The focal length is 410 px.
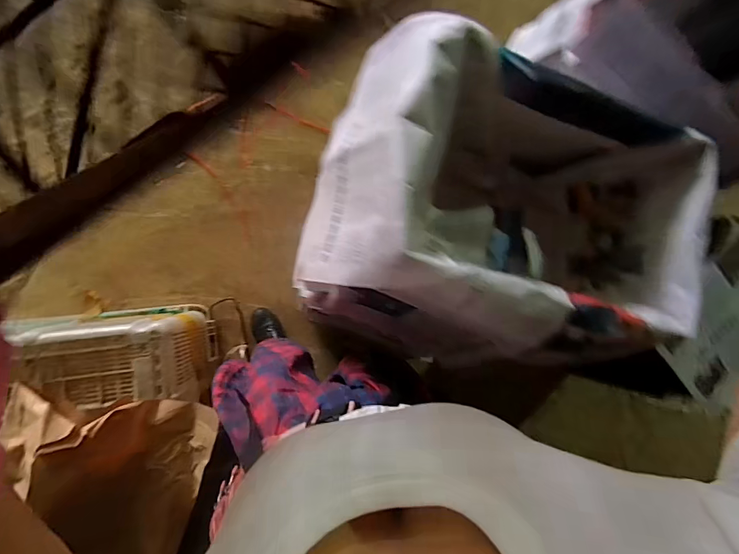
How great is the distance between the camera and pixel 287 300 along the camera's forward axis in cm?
152.4

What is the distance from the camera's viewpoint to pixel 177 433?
985mm

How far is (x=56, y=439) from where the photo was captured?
2.759 feet

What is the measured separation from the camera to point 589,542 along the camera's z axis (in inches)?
6.96

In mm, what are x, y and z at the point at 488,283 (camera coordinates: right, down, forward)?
(142, 7, 483)

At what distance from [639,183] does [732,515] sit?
25.10 inches

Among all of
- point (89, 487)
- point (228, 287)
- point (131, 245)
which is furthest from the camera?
point (228, 287)

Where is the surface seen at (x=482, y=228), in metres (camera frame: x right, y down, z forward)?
(0.195, -0.084, 0.698)

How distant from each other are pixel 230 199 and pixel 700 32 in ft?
4.469

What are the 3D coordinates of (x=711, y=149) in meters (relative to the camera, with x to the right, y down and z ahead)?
(0.513, -0.192, 0.607)

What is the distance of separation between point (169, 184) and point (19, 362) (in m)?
0.699

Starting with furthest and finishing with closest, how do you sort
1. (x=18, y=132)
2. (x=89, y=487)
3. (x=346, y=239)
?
(x=89, y=487), (x=346, y=239), (x=18, y=132)

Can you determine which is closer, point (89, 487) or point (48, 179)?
point (48, 179)

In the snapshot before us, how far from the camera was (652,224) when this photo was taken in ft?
2.115

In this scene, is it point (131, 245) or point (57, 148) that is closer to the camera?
point (57, 148)

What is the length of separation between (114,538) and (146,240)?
89.1cm

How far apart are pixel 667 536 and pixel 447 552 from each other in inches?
3.94

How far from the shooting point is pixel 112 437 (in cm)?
91.6

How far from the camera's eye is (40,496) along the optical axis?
833mm

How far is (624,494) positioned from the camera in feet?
0.602

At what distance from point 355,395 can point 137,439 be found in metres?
0.706

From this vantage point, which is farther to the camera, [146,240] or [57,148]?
[146,240]

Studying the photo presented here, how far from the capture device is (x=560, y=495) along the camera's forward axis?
0.200 meters
